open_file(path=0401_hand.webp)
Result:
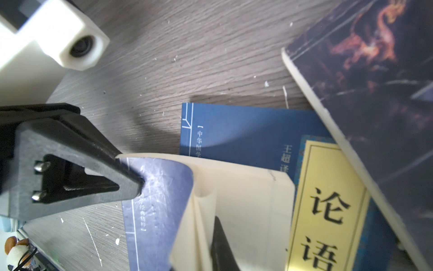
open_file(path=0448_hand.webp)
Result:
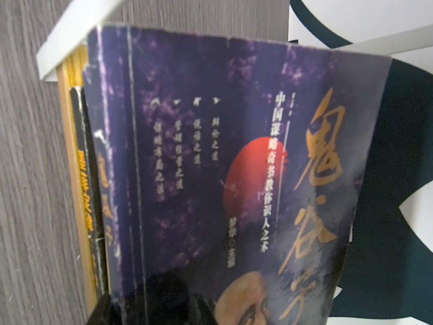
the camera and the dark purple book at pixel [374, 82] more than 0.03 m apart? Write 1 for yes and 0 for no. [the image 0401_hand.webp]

1

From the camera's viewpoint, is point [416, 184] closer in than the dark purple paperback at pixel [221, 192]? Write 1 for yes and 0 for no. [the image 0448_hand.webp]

0

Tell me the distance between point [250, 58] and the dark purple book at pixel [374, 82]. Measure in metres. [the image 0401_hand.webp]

About 0.062 m apart.

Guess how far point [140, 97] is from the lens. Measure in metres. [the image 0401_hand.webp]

The camera is 0.155 m from point [140, 97].

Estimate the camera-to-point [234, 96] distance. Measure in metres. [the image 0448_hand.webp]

Somewhere near 0.082 m.

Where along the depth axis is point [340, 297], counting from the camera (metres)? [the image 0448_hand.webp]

0.369 m or so.

